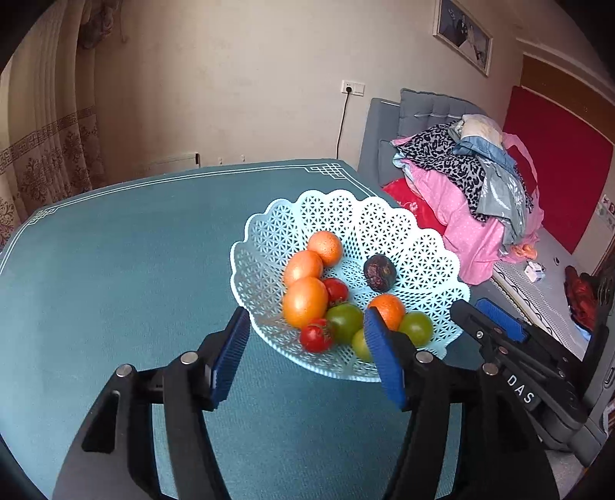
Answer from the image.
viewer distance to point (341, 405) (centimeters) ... 15.7
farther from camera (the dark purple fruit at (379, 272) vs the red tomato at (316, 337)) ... dark purple fruit
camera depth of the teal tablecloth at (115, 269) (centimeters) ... 21.6
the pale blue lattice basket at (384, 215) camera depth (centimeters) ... 27.5
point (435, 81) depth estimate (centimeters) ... 137.5
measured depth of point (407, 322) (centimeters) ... 16.7
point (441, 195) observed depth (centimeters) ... 113.3
